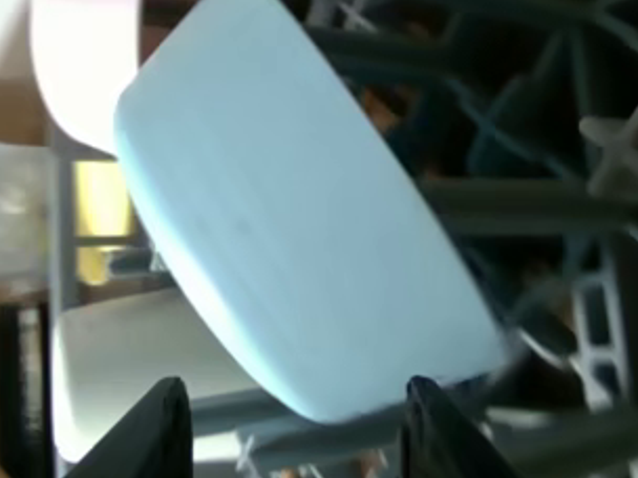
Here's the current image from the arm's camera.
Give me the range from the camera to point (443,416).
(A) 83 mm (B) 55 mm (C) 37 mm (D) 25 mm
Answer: A
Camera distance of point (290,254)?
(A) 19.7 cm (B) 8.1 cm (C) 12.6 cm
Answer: C
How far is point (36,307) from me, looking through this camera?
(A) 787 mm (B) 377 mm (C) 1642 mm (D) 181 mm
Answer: A
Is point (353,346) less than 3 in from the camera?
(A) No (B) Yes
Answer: A
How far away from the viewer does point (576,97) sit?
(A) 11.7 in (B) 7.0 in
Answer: B
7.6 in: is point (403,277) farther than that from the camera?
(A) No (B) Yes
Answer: A
